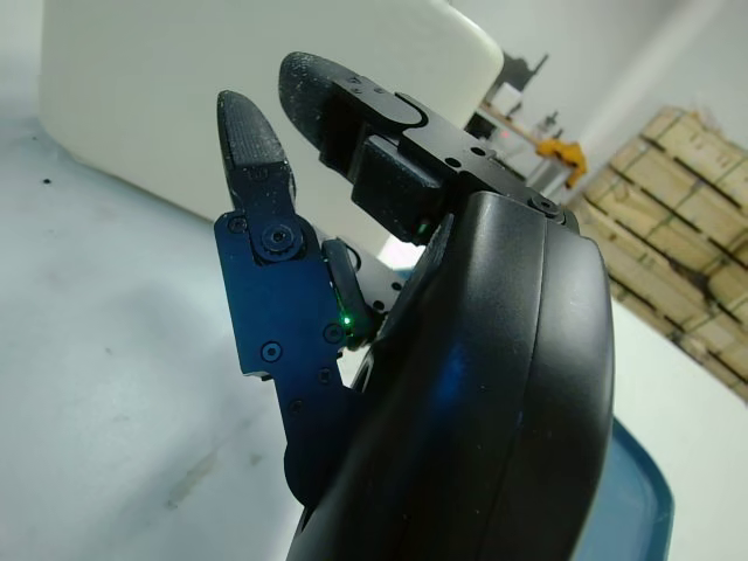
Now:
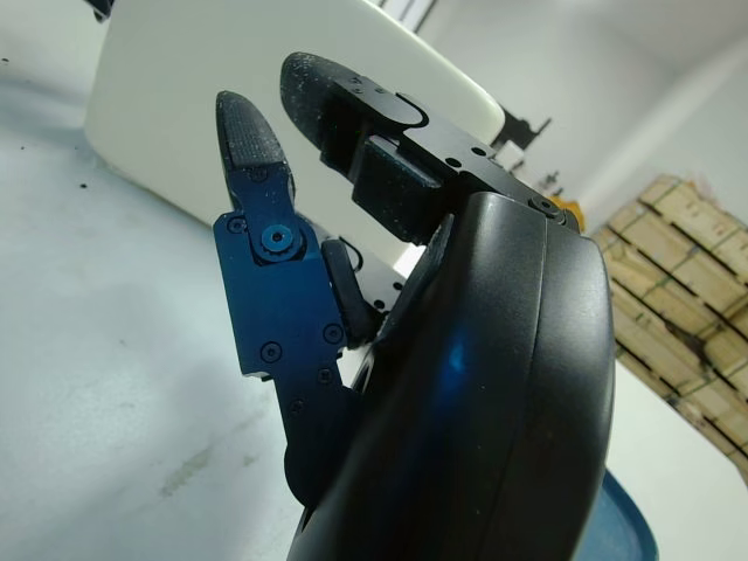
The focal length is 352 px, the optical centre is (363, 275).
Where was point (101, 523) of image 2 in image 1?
[106, 545]
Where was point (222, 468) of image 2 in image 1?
[228, 471]
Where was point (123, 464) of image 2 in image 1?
[123, 481]
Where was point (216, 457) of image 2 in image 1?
[221, 461]
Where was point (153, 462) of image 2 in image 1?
[155, 474]
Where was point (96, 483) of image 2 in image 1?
[97, 504]
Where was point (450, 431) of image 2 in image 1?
on the gripper
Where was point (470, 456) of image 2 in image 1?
on the gripper
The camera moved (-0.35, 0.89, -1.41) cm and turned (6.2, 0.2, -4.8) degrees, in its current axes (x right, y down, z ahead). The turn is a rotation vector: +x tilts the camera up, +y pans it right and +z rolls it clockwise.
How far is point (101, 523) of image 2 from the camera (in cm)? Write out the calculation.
In image 1: (106, 545)
Lens distortion: small
Corrected for the turn = (106, 545) rotated by (-6.2, -0.2, 4.8) degrees = (54, 586)
Shift in y = 586 − 523 = 63 px
Pixels from centre = 586 − 275 = 311 px
Depth = (focal length × move down − pixels from centre × move ahead) / shift = (352 × 0.89 − 311 × (-1.41)) / 63 = (313.28 − (-438.51)) / 63 = 751.79 / 63 = 11.9 cm
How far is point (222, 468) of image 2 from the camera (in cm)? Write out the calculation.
In image 1: (228, 471)
Lens distortion: small
Corrected for the turn = (228, 471) rotated by (-6.2, -0.2, 4.8) degrees = (199, 511)
Shift in y = 511 − 468 = 43 px
Pixels from centre = 511 − 275 = 236 px
Depth = (focal length × move down − pixels from centre × move ahead) / shift = (352 × 0.89 − 236 × (-1.41)) / 43 = (313.28 − (-332.76)) / 43 = 646.04 / 43 = 15.0 cm
